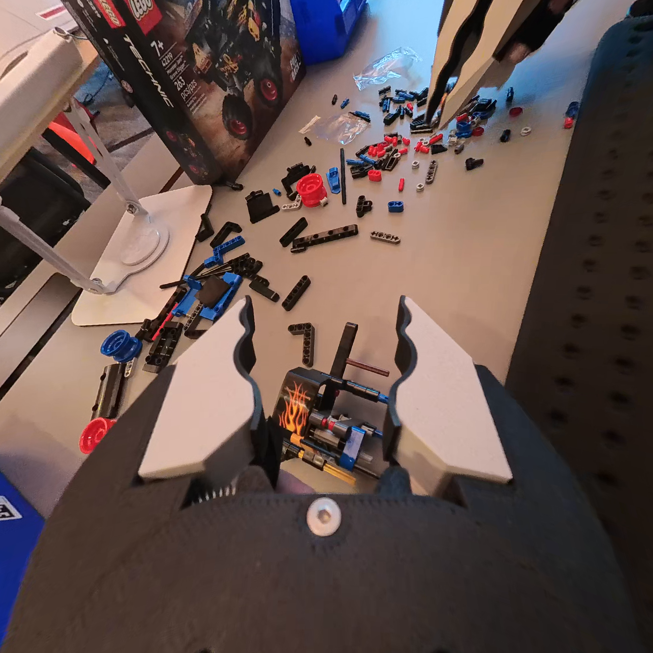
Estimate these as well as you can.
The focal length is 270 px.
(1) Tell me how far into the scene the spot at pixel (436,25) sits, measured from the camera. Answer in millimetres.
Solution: approx. 399 millimetres
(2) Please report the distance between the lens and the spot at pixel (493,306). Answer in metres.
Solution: approx. 0.209 metres
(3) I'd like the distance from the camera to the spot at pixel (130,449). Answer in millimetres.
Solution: approx. 64 millimetres
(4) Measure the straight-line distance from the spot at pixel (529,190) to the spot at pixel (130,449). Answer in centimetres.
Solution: approx. 32.3 centimetres
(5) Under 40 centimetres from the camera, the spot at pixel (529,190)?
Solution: yes
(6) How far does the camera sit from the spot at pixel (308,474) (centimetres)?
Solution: approx. 19.8 centimetres
